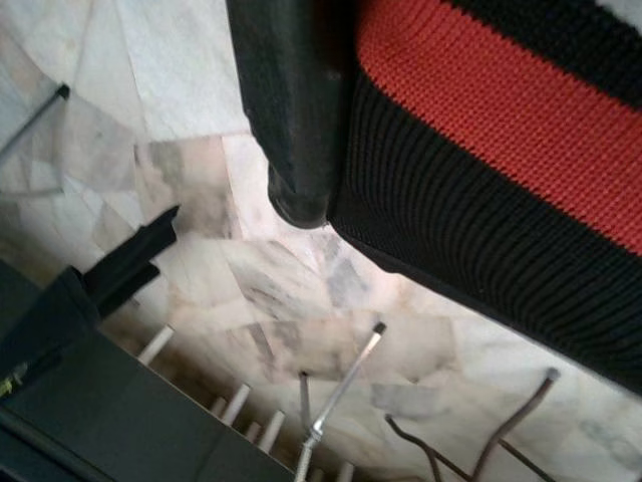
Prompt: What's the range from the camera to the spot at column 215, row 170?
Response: Approximately 97.1 cm.

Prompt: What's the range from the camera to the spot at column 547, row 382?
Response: Approximately 95.1 cm.

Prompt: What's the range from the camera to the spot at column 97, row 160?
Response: Approximately 109.9 cm.

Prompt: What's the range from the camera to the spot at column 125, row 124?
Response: Approximately 98.3 cm.

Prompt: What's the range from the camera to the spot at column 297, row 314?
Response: Approximately 120.9 cm.

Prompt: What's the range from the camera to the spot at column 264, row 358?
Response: Approximately 143.5 cm.

